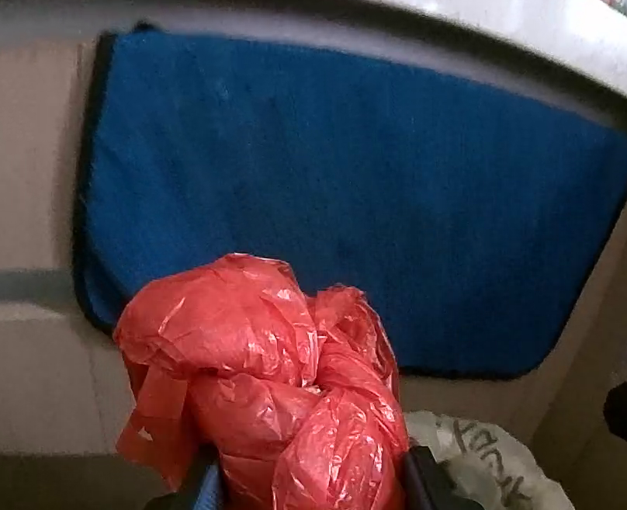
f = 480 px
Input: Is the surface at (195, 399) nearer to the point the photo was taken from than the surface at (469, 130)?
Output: yes
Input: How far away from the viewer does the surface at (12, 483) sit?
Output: The surface at (12, 483) sits about 25.2 cm away.
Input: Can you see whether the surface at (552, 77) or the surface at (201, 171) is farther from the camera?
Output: Probably the surface at (552, 77).
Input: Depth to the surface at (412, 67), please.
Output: The surface at (412, 67) sits about 24.3 cm away.
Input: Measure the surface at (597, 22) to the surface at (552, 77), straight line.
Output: About 5.5 cm.
